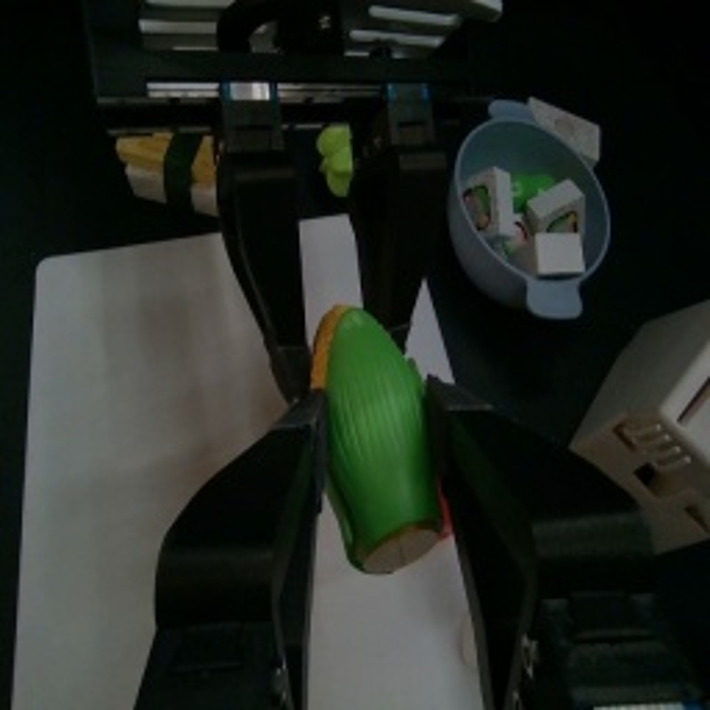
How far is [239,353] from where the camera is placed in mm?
277

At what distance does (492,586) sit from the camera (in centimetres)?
10.5

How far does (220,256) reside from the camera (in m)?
0.30

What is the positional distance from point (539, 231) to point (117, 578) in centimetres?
29.4

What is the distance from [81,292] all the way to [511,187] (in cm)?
29.6

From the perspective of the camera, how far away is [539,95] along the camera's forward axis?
412mm

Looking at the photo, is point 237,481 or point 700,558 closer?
point 237,481

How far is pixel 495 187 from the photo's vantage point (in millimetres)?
273

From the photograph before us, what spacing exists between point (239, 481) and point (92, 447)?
20.0 centimetres

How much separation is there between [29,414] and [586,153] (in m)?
0.42

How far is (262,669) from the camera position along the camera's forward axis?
0.218ft

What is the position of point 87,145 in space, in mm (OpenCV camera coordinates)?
(-206, -122, 332)

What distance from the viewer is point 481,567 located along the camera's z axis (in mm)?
108

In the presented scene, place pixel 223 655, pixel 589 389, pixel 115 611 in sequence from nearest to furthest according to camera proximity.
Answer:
1. pixel 223 655
2. pixel 115 611
3. pixel 589 389

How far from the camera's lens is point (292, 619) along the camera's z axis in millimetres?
102

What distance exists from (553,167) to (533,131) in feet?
0.08

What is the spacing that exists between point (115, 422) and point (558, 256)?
27.3 centimetres

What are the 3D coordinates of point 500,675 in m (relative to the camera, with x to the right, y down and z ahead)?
(0.033, 0.055, 0.099)

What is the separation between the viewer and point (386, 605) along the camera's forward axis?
230 mm

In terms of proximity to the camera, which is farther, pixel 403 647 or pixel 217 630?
pixel 403 647

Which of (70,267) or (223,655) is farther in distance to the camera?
(70,267)

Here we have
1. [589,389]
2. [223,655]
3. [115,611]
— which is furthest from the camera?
[589,389]

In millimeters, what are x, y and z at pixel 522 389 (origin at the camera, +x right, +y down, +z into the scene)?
(111, 17, 288)
